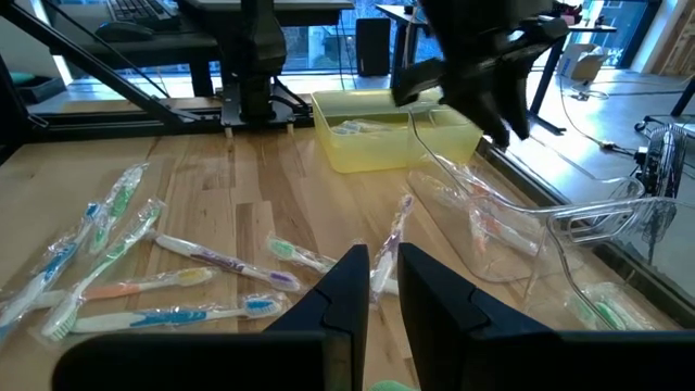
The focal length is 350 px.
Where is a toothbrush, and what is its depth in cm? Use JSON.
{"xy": [258, 307], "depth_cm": 30.8}
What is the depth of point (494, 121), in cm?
32.7
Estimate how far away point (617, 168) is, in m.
2.33
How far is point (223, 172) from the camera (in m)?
0.51
